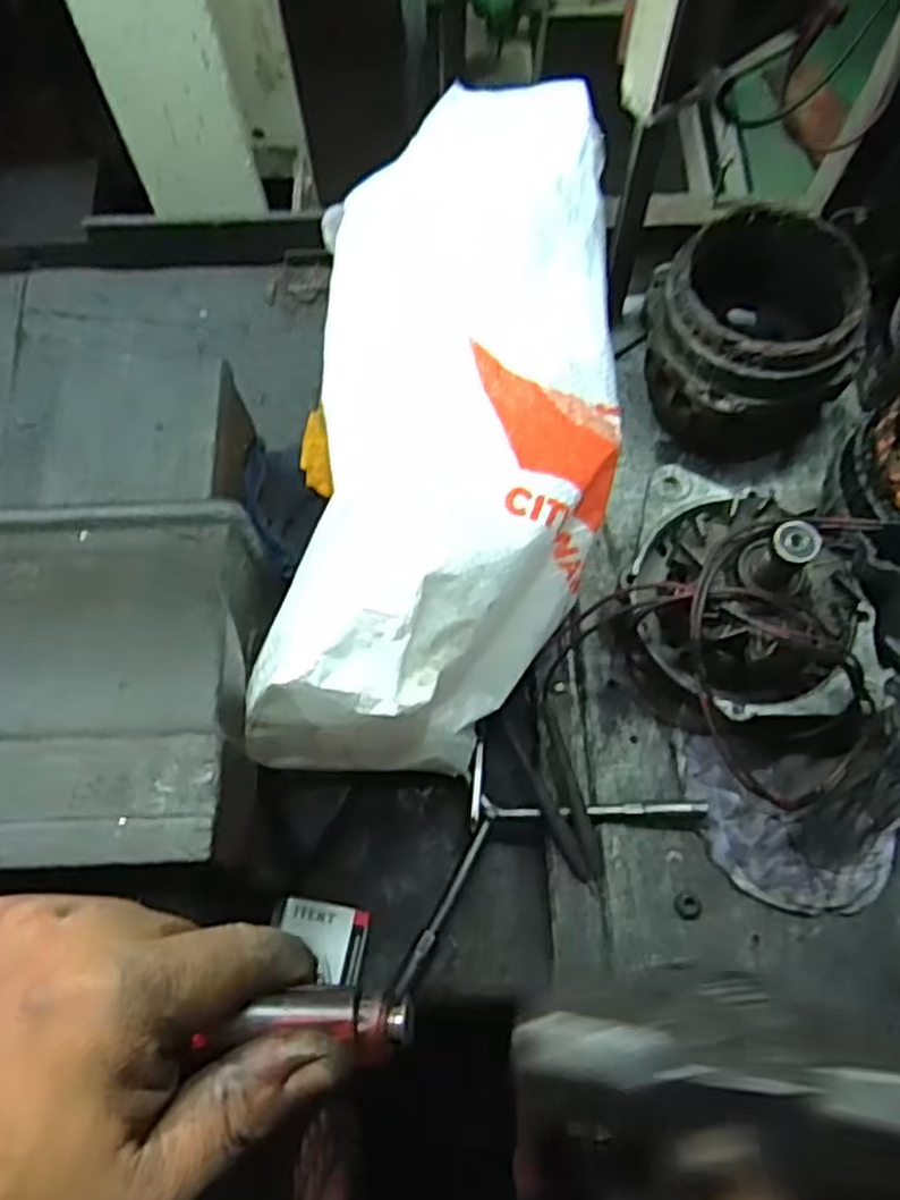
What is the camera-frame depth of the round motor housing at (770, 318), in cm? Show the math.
Edge pixels: (752, 205), (752, 460)
Physical size parallel to the image plane ~ 17.4 cm
Size in the image = 460 - 205 = 255 px
Focal length ~ 830 px
Distance = focal length * physical size / size in the image = 830 * 17.4 / 255 = 56.6 cm
